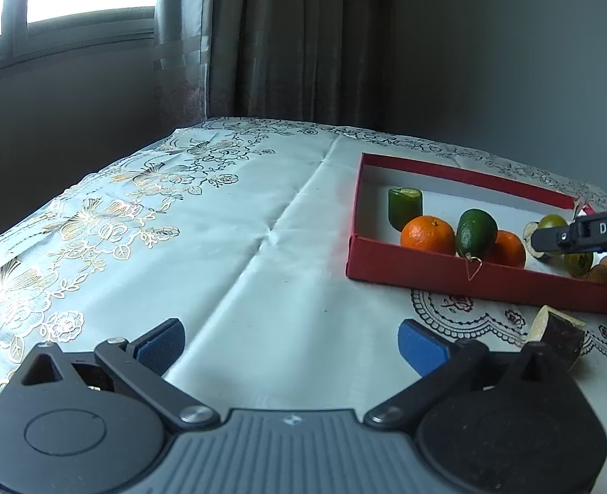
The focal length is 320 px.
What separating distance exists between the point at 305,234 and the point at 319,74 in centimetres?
77.3

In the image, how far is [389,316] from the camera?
0.20m

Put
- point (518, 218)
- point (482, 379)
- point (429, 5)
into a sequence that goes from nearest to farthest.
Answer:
1. point (482, 379)
2. point (518, 218)
3. point (429, 5)

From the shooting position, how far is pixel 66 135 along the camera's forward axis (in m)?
0.57

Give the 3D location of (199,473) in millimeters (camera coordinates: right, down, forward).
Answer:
(-17, 38, 42)

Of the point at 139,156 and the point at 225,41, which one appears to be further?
the point at 225,41

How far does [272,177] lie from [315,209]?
0.09m

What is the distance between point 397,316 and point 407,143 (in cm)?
43.6

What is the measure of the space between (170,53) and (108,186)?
0.47 metres

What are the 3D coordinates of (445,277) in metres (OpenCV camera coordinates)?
(0.095, 0.020, 0.202)

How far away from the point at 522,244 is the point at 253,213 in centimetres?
23.4

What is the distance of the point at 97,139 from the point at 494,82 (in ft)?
4.16

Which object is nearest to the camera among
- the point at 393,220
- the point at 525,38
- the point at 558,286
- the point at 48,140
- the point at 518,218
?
the point at 558,286

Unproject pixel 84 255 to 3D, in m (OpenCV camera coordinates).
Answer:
(-0.179, 0.007, 0.222)

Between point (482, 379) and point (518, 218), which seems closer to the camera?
point (482, 379)

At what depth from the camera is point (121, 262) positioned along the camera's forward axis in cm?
22.0

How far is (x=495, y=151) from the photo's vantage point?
1024 mm

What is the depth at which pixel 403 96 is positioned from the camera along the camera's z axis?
1.16 meters

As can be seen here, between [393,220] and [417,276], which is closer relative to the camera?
[417,276]

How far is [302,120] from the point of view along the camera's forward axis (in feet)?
2.86

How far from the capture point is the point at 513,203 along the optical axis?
33.7 cm

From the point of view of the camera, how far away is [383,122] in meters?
1.26

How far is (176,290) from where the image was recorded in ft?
0.66
